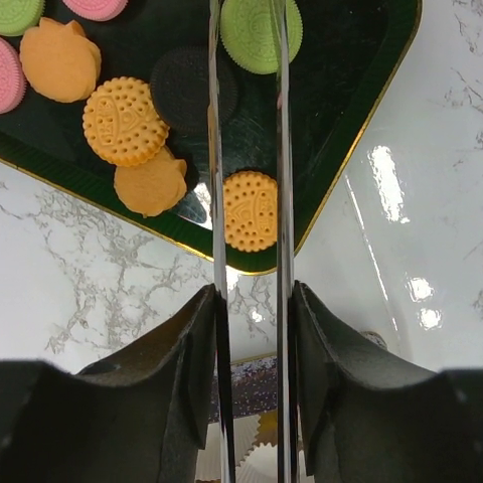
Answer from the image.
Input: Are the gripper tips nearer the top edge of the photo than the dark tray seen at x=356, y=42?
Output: no
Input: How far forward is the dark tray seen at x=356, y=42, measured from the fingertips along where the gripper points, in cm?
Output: approx. 13.8 centimeters
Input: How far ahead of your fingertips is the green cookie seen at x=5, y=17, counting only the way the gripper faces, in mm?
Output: approx. 148 millimeters
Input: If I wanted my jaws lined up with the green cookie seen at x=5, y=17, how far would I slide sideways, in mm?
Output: left 135 millimeters
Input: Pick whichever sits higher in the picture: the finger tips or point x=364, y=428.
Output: the finger tips
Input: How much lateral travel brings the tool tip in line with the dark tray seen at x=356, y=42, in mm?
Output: right 55 millimeters
